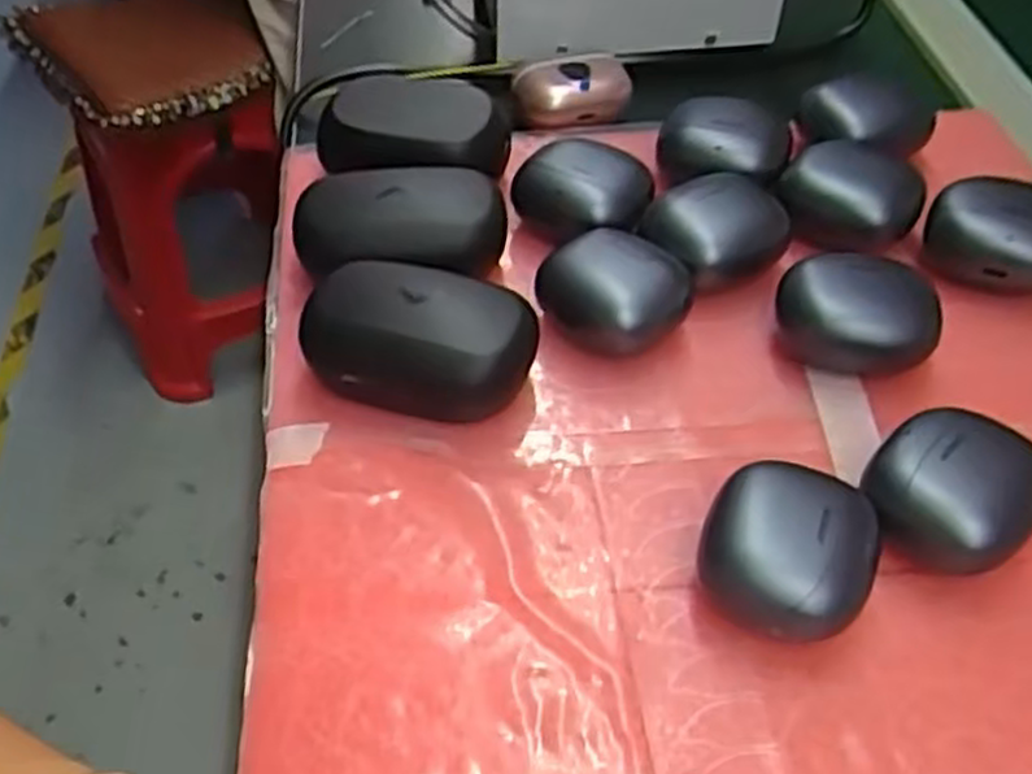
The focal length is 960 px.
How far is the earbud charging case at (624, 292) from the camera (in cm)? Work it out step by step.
Opposite edges: (567, 242), (664, 338)
True size ≈ 5.3 cm
Size in the image = √((664 - 567)² + (338 - 242)²) = 136 px
Distance from the camera = focal length × true size / size in the image = 960 × 5.3 / 136 = 37.4 cm
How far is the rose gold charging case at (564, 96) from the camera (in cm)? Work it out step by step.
Opposite edges: (513, 99), (632, 85)
True size ≈ 6.1 cm
Size in the image = √((632 - 513)² + (99 - 85)²) = 120 px
Distance from the camera = focal length × true size / size in the image = 960 × 6.1 / 120 = 48.8 cm
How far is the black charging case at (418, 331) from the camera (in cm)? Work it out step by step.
Opposite edges: (301, 315), (531, 367)
True size ≈ 8.9 cm
Size in the image = √((531 - 301)² + (367 - 315)²) = 236 px
Distance from the camera = focal length × true size / size in the image = 960 × 8.9 / 236 = 36.2 cm
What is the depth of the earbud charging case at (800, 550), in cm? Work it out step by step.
Opposite edges: (697, 550), (881, 550)
True size ≈ 5.7 cm
Size in the image = 881 - 697 = 184 px
Distance from the camera = focal length × true size / size in the image = 960 × 5.7 / 184 = 29.7 cm
